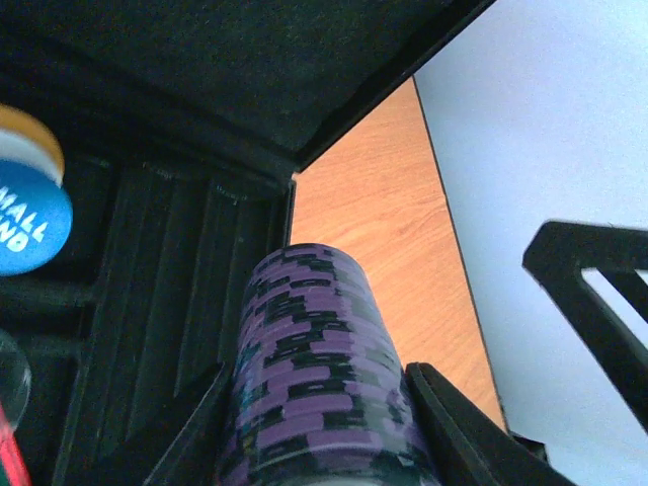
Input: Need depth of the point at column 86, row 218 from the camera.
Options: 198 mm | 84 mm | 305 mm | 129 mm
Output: 198 mm
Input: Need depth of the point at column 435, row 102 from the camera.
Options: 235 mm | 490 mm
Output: 490 mm
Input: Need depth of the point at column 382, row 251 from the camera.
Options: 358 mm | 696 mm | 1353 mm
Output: 358 mm
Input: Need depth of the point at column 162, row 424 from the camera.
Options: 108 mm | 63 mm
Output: 63 mm
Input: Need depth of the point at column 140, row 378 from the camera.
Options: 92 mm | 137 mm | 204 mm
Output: 204 mm
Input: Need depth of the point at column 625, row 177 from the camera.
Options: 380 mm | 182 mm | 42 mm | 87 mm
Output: 380 mm
